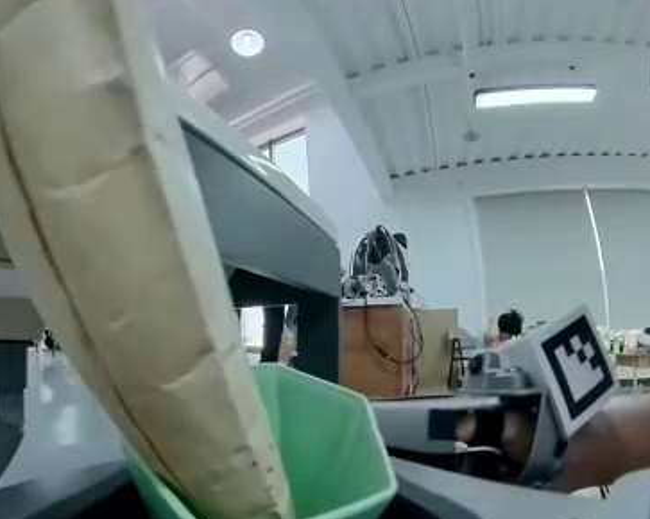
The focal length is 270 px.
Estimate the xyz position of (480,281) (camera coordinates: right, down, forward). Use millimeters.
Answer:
(2016, 214, 3459)

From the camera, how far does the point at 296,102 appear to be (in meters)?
5.32

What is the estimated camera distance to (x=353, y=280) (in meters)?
1.14

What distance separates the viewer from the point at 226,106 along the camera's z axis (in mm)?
5349

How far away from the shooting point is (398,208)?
13.448 ft

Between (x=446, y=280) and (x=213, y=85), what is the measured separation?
5.27 metres

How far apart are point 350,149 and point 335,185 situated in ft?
2.20

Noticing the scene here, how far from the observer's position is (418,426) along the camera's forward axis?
0.456 feet

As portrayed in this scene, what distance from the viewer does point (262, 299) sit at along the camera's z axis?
43.5 centimetres

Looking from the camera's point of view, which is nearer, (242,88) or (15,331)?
(15,331)

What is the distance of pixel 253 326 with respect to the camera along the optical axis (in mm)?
4867

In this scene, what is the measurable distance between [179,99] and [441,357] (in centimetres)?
356.2

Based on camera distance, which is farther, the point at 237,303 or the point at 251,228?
the point at 237,303

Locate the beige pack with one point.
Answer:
[120,210]

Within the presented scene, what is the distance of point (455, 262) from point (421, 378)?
157.7 cm

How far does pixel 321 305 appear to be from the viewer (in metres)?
0.39

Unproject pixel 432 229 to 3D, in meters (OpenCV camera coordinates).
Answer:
(1.480, -0.432, 3.865)

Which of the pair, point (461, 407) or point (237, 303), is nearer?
point (461, 407)
